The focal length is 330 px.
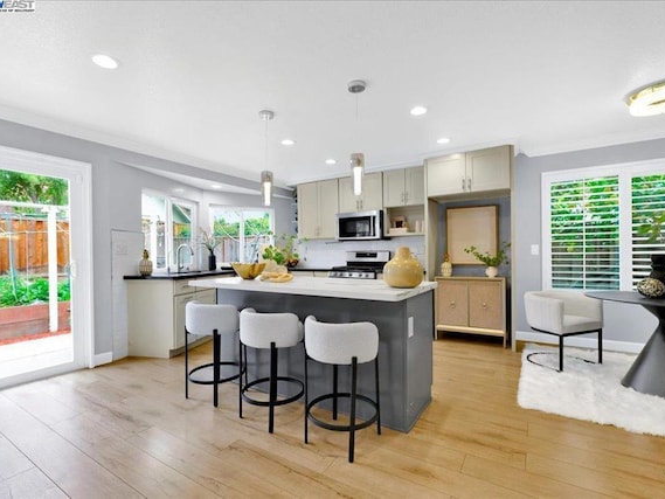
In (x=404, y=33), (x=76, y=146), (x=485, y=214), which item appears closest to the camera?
(x=404, y=33)

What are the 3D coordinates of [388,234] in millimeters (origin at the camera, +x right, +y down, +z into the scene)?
(831, -226, 4898)

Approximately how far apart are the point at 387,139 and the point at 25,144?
3.51m

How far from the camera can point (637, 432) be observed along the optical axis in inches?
82.8

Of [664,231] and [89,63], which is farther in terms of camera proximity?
[664,231]

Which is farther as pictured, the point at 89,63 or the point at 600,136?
the point at 600,136

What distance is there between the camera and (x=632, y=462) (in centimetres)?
183

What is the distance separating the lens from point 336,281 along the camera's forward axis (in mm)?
2738

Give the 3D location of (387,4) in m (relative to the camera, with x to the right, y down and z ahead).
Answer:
(0.28, -1.24, 1.68)

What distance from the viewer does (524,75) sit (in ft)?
7.75

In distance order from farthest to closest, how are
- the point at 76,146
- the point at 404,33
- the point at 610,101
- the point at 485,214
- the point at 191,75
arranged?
1. the point at 485,214
2. the point at 76,146
3. the point at 610,101
4. the point at 191,75
5. the point at 404,33

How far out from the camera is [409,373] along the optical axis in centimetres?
222

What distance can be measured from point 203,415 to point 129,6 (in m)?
2.54

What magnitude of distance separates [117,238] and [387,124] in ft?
10.5

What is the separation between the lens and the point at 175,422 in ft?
7.61

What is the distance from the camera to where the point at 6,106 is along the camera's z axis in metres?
2.83

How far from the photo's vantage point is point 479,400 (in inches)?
103

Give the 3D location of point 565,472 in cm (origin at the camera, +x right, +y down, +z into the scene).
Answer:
(124, 118, 176)

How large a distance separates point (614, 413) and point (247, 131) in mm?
3902

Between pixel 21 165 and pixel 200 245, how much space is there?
2.49 metres

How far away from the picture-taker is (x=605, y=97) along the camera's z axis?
274 cm

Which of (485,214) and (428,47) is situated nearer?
(428,47)

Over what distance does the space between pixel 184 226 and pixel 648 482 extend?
214 inches
